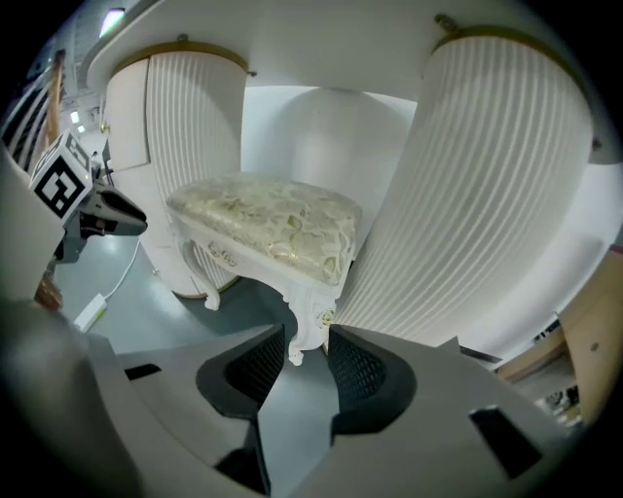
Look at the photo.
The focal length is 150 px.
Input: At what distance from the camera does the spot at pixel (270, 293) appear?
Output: 0.494 m, roughly.
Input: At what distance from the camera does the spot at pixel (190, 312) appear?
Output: 0.410 m, roughly.
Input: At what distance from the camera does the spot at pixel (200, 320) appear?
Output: 0.403 m, roughly.
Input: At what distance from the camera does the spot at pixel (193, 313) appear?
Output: 0.411 m, roughly.
